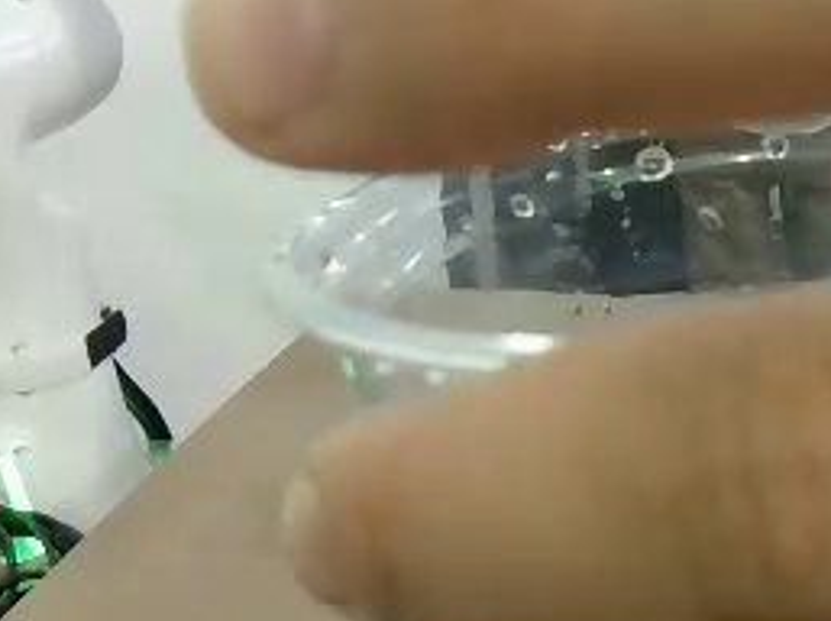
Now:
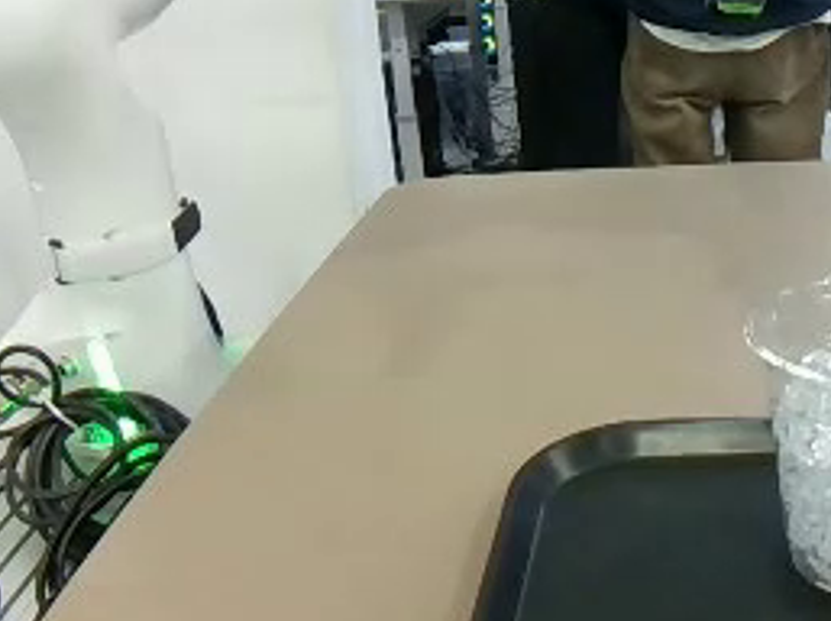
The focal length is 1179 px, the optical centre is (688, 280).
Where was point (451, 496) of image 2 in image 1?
out of view
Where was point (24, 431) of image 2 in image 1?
out of view
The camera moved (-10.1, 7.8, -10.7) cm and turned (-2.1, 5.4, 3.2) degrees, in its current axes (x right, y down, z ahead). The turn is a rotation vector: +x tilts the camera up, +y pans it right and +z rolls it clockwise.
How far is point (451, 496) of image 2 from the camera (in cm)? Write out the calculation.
In image 1: out of view, so can't triangulate
Depth: about 51.8 cm
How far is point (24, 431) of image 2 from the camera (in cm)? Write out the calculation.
In image 1: out of view, so can't triangulate
Depth: about 72.5 cm
